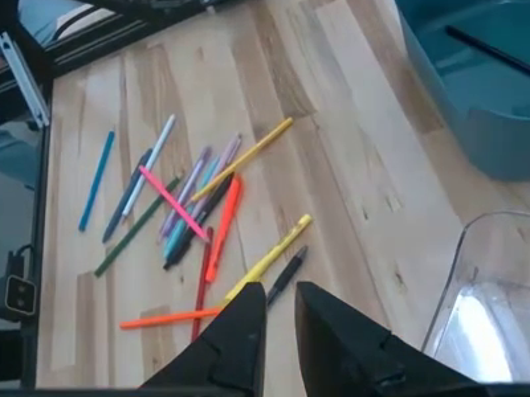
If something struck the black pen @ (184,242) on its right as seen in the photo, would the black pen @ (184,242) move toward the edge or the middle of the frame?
the edge
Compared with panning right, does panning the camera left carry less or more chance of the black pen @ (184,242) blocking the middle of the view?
more
